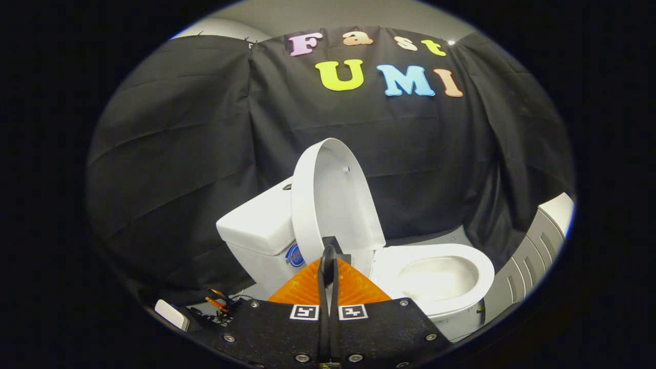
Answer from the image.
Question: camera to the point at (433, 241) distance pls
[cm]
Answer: 99.8 centimeters.

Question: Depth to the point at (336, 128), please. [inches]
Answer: 37.8 inches.

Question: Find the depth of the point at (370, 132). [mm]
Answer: 956 millimeters.

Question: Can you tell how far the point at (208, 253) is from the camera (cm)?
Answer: 61.8 centimeters.

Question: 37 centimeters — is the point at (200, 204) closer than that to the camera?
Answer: No.

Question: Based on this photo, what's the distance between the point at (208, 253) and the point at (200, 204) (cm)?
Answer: 28.6 centimeters.

